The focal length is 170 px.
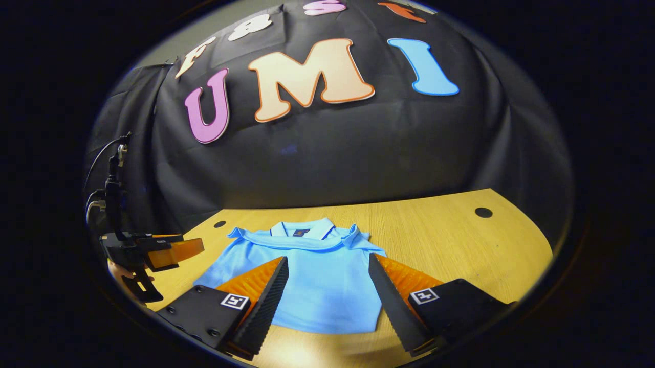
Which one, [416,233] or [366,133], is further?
[366,133]

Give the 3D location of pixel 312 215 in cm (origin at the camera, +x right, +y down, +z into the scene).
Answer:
(-4.9, 9.7, 50.9)

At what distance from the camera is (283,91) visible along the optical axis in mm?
399

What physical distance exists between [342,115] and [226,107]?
39.8cm

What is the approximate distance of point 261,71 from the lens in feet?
1.201

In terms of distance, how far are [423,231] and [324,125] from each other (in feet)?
1.319

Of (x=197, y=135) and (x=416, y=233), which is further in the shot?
(x=197, y=135)

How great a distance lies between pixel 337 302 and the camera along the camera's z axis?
18.5 centimetres

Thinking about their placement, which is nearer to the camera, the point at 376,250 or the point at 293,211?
the point at 376,250

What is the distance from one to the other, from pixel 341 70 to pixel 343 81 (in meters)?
0.047

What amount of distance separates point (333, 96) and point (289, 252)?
0.466m

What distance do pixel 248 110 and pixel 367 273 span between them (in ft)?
1.913

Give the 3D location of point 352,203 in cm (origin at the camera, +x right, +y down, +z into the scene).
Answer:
(7.8, 5.5, 53.0)

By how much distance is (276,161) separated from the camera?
0.496 metres

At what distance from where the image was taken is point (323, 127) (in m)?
0.434

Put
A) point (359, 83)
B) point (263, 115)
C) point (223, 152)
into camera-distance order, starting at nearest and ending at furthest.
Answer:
1. point (359, 83)
2. point (263, 115)
3. point (223, 152)

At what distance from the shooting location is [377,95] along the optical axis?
371 mm

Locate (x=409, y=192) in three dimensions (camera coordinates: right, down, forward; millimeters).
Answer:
(257, 15, 481)

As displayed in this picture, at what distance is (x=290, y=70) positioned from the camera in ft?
1.207

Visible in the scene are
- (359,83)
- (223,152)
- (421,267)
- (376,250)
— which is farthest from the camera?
(223,152)

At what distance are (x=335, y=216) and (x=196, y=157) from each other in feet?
2.076

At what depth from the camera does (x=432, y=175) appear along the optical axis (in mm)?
439

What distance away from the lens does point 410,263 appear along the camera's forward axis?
23.9cm
